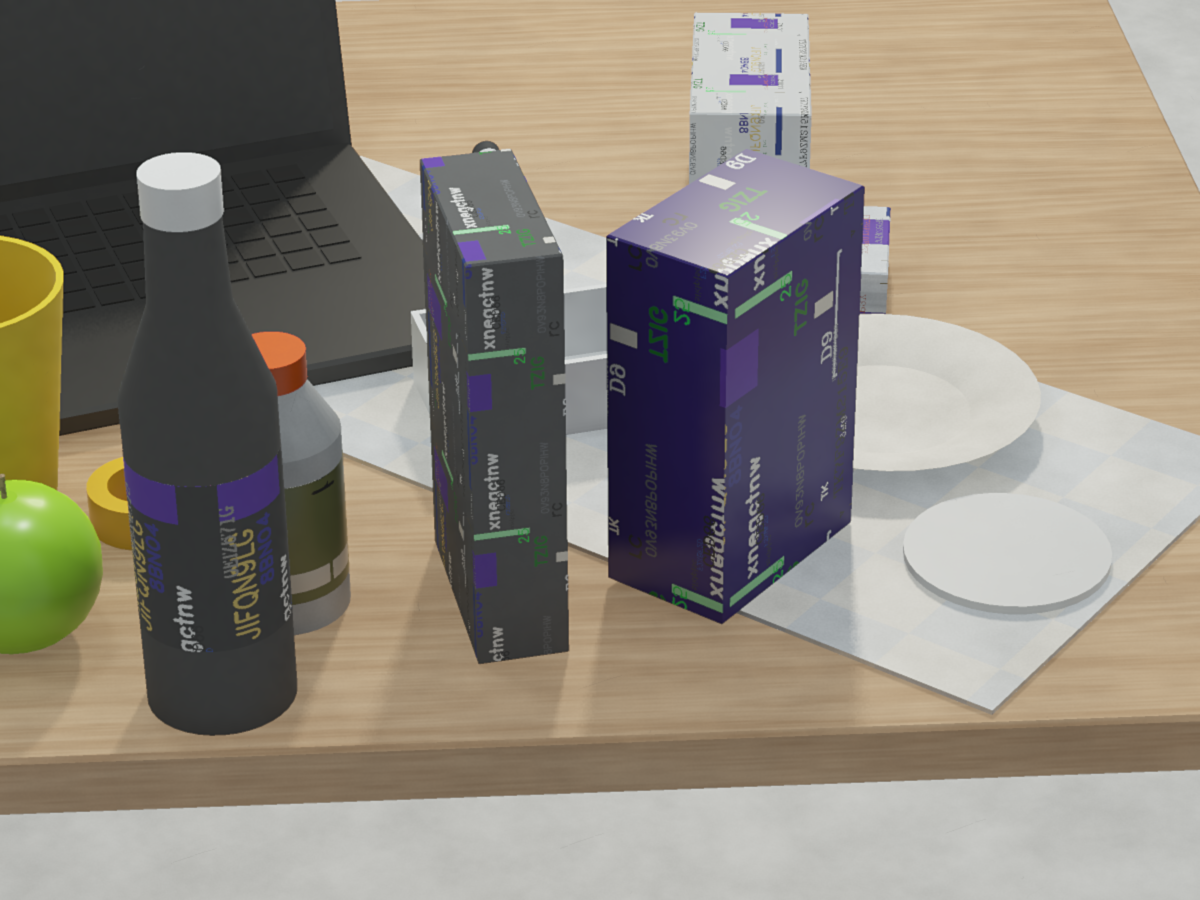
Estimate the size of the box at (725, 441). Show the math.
True size ≈ 19.2 cm
Edges: (718, 622), (738, 154)
Size in pixels = sqrt((738 - 718)^2 + (622 - 154)^2) = 468 px
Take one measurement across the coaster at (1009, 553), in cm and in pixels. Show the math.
True size ≈ 8.8 cm
Edges: (903, 553), (1111, 553)
Size in pixels = 1111 - 903 = 208 px
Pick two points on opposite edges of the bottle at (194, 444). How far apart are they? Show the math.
True size ≈ 5.9 cm
Edges: (122, 451), (279, 436)
Size in pixels = sqrt((279 - 122)^2 + (451 - 436)^2) = 158 px
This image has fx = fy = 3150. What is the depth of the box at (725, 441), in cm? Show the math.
Depth = focal length * true size / size in pixels = 3150 * 19.2 / 468 = 129.2 cm
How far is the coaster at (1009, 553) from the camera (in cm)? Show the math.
Depth = focal length * true size / size in pixels = 3150 * 8.8 / 208 = 133.3 cm
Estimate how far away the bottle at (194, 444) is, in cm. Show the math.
Depth = focal length * true size / size in pixels = 3150 * 5.9 / 158 = 117.6 cm
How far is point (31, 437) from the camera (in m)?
1.32
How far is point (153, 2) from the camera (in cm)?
159.6
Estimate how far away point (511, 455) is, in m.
1.23
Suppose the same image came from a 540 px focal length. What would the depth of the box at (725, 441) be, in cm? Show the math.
Depth = focal length * true size / size in pixels = 540 * 19.2 / 468 = 22.2 cm
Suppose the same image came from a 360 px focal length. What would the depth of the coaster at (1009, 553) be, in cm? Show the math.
Depth = focal length * true size / size in pixels = 360 * 8.8 / 208 = 15.2 cm
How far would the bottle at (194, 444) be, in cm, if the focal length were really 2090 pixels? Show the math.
Depth = focal length * true size / size in pixels = 2090 * 5.9 / 158 = 78.0 cm
